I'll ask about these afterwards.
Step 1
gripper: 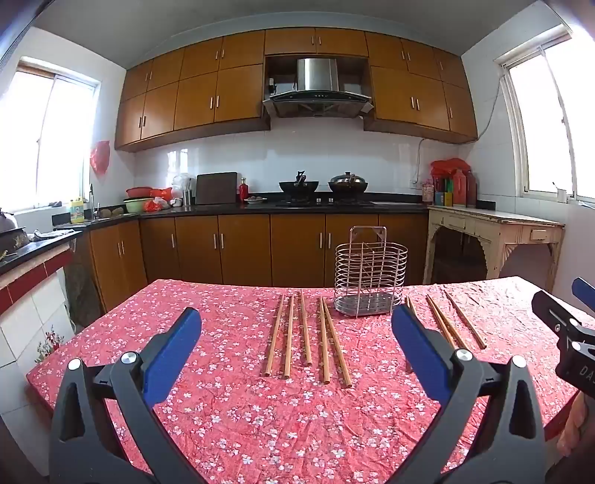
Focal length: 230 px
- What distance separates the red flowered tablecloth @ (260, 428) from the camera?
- ~0.18 meters
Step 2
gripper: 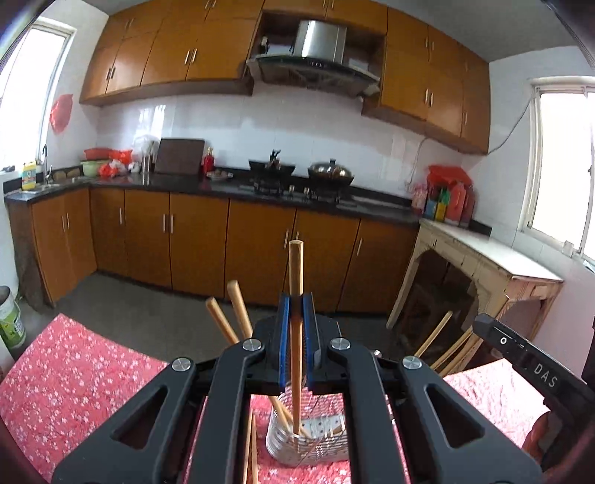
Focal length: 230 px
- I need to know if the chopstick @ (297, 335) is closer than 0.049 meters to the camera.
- no
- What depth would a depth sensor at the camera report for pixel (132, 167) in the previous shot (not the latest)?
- ~2.03 meters
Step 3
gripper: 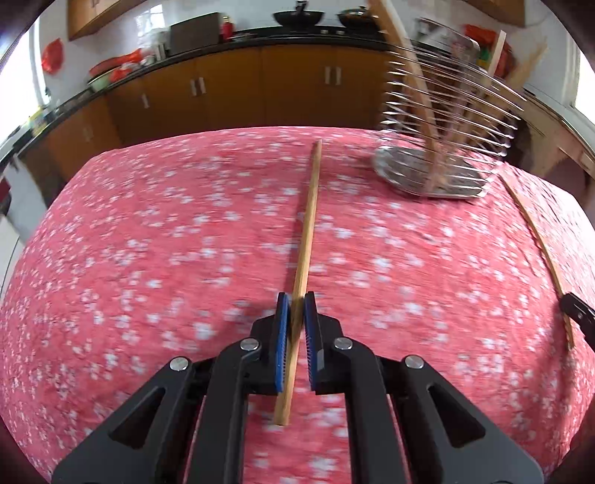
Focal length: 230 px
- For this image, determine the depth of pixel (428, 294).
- ~0.13 meters
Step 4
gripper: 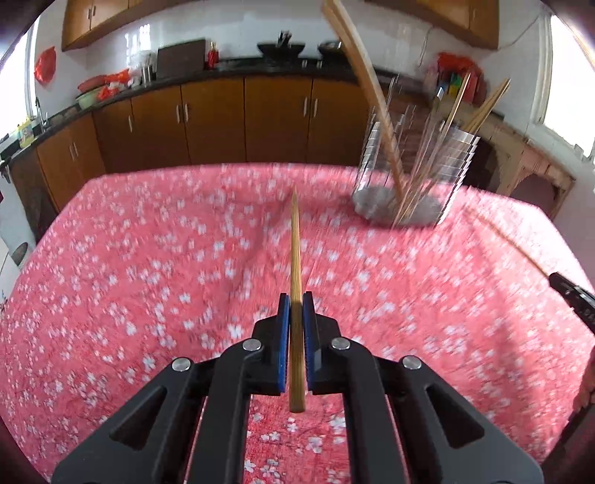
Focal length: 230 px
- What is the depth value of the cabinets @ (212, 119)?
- ~1.15 meters
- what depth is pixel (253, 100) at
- ~1.09 meters
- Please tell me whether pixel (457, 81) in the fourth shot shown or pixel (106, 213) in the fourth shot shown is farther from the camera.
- pixel (457, 81) in the fourth shot shown
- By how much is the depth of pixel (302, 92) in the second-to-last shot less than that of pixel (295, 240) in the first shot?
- 0.51 meters
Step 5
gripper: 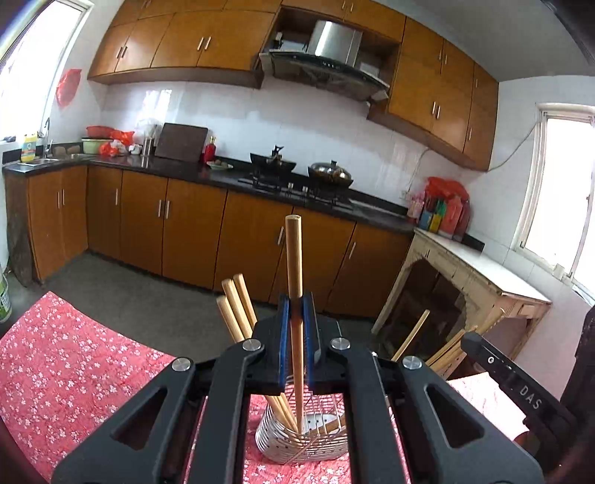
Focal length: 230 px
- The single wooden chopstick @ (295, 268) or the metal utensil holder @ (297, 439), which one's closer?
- the single wooden chopstick
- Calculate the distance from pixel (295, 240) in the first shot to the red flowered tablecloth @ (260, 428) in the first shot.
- ~1.41 meters
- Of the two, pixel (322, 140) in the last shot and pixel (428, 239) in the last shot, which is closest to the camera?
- pixel (428, 239) in the last shot
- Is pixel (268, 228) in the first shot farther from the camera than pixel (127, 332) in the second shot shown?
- yes
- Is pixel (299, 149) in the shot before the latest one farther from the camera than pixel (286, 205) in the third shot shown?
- yes
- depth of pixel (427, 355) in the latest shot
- ~1.20 meters
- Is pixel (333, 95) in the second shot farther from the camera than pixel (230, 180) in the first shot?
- no
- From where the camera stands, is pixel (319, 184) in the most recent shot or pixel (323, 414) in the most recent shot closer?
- pixel (323, 414) in the most recent shot
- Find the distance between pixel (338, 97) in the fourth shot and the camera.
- ~1.11 meters
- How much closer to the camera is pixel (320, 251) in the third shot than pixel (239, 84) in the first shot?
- 1.38 meters
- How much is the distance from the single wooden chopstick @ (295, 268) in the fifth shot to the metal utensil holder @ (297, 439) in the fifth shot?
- ~0.22 meters
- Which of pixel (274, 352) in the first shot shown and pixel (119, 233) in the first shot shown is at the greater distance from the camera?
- pixel (119, 233) in the first shot shown
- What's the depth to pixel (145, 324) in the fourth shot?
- ~0.15 meters
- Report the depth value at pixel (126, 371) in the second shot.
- ~0.26 meters
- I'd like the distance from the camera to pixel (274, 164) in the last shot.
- ~1.30 meters
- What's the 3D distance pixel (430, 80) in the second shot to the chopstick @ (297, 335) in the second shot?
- ~1.90 meters
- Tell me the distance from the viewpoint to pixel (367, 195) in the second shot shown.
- ~1.80 meters
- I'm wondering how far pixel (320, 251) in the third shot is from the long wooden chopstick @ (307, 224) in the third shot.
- ~0.02 meters
